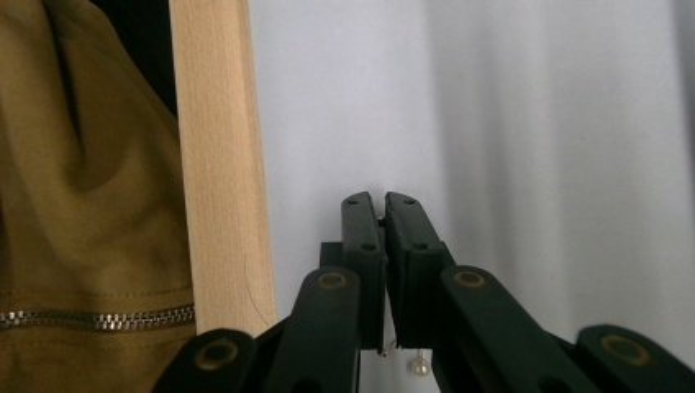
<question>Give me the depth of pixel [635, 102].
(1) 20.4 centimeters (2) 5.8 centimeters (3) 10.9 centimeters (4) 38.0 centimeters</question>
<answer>3</answer>
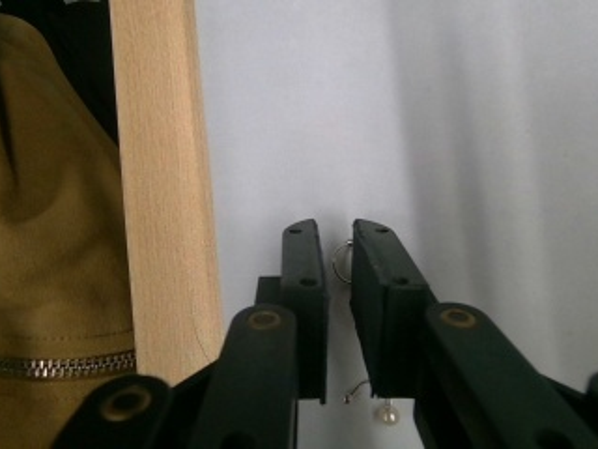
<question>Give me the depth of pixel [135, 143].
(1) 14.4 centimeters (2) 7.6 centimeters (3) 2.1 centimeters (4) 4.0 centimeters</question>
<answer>1</answer>
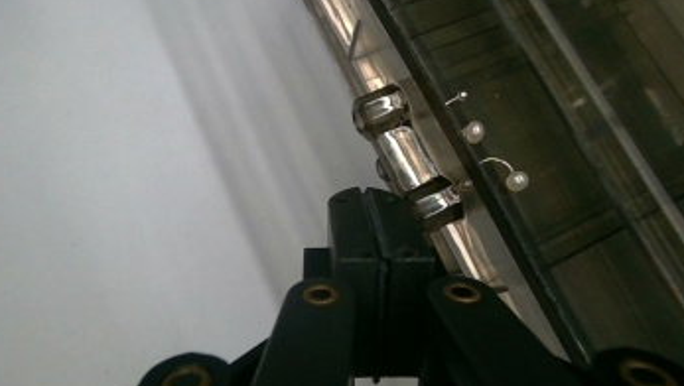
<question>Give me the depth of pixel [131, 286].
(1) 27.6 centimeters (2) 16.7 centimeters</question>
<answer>2</answer>
